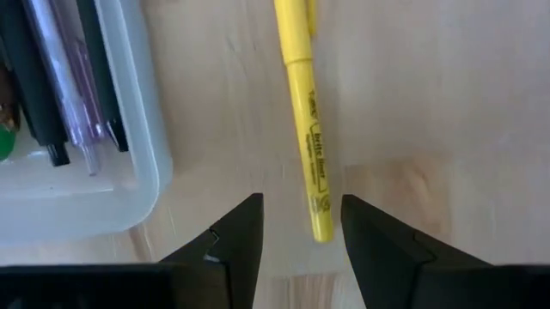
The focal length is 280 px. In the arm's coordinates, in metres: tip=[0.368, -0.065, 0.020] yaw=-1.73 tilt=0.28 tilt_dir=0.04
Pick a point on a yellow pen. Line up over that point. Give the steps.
Yellow pen: pixel (307, 136)
Spot straight below the gripper: (302, 201)
Gap right in the picture ≈ 0.002 m
Gap up in the picture ≈ 0.027 m
Picture right, in the arm's axes = (cos(yaw), sin(yaw)) = (cos(-1.73), sin(-1.73)) = (-0.159, -0.987)
Picture up, in the arm's axes = (-sin(yaw), cos(yaw)) = (0.987, -0.159)
Move = gap right · picture right + gap up · picture up = 0.002 · (-0.159, -0.987) + 0.027 · (0.987, -0.159) = (0.026, -0.006) m
Goal = tip + move = (0.368, -0.065) + (0.026, -0.006) = (0.394, -0.071) m
Length of the move = √(0.026² + (-0.006)²) = 0.027 m
Lined up before the move (within 0.02 m)? 0.027 ≥ 0.02, so no
